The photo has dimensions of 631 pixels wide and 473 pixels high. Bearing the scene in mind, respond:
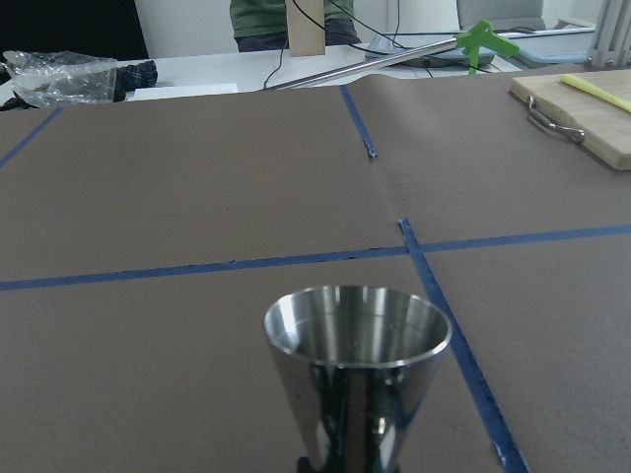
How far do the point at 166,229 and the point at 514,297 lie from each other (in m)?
0.27

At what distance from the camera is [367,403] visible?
0.13 metres

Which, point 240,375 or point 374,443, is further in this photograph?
point 240,375

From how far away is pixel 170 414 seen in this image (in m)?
0.24

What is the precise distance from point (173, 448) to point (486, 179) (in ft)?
1.11

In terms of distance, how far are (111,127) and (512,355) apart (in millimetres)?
530

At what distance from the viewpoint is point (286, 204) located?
403 mm

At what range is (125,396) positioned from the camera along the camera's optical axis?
9.78 inches

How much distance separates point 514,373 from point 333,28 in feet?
4.64

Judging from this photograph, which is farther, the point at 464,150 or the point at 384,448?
the point at 464,150

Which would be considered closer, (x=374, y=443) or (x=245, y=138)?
(x=374, y=443)

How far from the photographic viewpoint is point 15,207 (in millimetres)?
426

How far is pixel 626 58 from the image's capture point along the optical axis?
650 millimetres

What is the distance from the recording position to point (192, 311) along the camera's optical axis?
0.30 meters

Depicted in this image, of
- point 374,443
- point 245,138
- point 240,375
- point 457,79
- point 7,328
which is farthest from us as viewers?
point 457,79

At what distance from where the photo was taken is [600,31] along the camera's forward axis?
0.64 m

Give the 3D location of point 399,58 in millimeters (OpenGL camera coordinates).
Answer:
(169, 364, -924)

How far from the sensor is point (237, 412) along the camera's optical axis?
236mm

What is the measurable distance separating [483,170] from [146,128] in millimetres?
400

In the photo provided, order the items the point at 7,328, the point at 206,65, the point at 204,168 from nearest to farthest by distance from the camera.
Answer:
the point at 7,328, the point at 204,168, the point at 206,65

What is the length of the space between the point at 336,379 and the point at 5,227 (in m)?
0.39

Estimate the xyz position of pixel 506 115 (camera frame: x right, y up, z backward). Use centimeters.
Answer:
(22.4, 14.6, -54.1)

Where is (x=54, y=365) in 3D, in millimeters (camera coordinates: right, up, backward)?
(-154, -74, -269)
